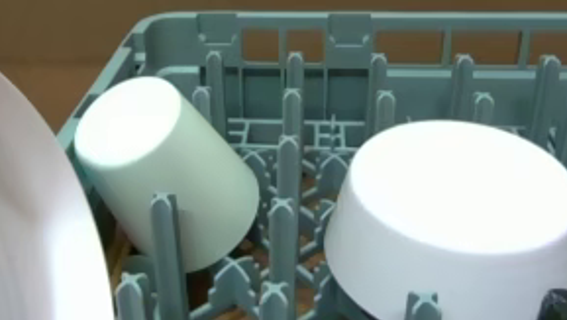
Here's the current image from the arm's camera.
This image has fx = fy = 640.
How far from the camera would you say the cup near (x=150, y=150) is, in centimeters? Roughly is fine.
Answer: 29 cm
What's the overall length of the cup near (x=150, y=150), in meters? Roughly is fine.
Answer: 0.10 m
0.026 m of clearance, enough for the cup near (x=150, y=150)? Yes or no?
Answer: no
